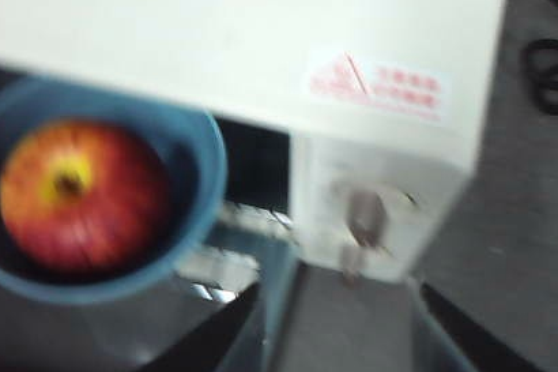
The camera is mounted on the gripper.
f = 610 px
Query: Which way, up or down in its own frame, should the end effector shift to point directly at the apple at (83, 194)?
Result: down
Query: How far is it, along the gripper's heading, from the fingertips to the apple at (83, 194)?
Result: ~0.134 m
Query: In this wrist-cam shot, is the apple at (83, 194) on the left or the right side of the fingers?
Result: left
